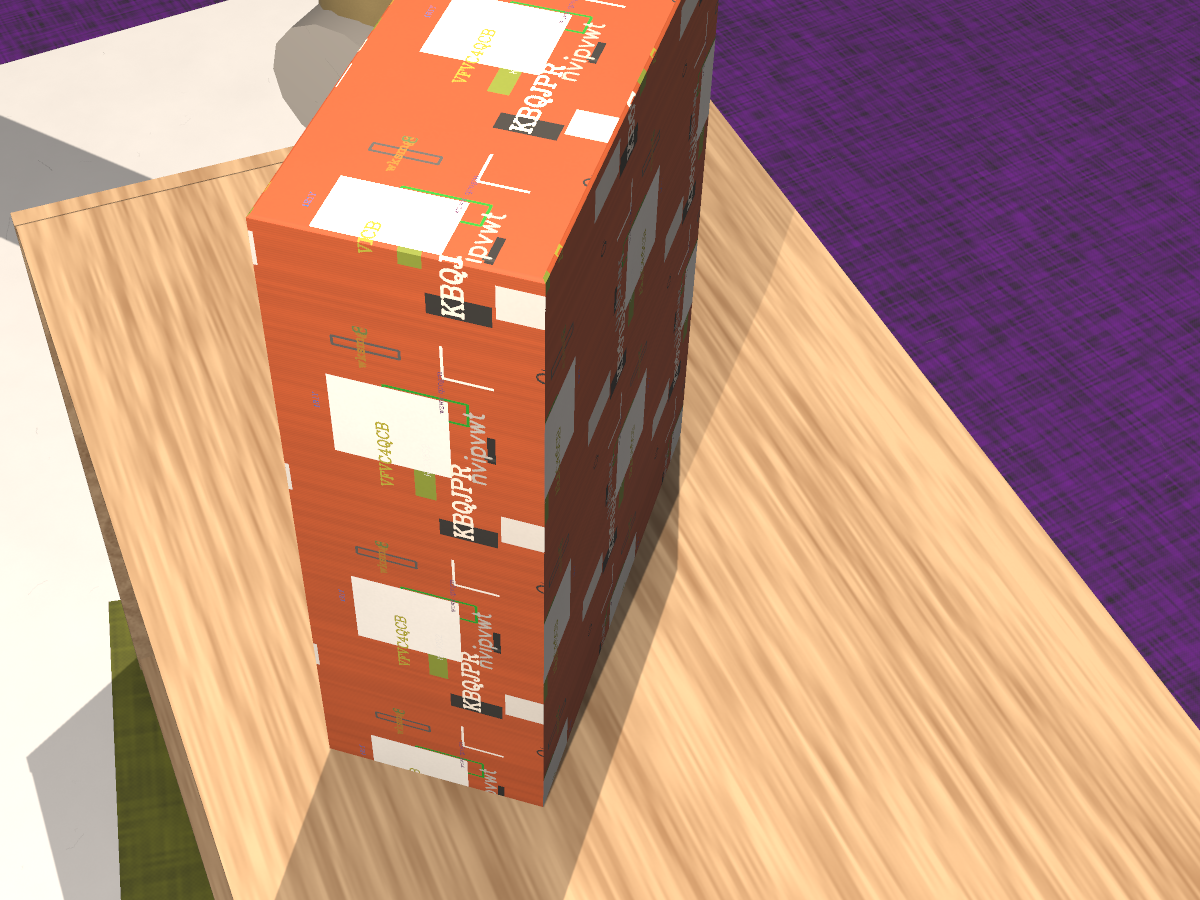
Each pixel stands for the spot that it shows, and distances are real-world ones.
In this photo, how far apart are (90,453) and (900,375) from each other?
28.5 cm

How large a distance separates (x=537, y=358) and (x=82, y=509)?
648mm

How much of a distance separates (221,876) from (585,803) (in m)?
0.352

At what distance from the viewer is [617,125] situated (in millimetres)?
397

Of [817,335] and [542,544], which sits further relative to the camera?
[817,335]

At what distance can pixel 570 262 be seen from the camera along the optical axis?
379 mm

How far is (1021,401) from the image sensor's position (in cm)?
195.7

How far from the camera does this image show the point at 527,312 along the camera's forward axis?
0.369 m

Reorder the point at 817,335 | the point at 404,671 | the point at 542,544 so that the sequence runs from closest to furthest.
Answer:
the point at 542,544
the point at 404,671
the point at 817,335

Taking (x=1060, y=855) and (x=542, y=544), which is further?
(x=1060, y=855)

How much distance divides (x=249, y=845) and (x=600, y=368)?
0.177m

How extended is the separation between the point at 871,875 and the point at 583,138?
0.233 metres

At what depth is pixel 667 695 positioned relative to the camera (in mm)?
540

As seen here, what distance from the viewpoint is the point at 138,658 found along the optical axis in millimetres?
887

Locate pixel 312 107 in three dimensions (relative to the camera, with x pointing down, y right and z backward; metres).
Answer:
(-0.194, -0.162, -0.998)

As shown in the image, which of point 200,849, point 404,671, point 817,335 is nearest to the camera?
point 404,671

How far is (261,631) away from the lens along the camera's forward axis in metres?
0.552

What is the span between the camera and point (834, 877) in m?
0.500

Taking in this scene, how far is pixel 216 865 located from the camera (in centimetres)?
81.2

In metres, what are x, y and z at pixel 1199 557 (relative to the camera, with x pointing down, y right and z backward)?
(0.110, 0.615, -1.812)

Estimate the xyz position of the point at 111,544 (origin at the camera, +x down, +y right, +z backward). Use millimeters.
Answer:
(44, -227, -822)

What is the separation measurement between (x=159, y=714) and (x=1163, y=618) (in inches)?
46.59
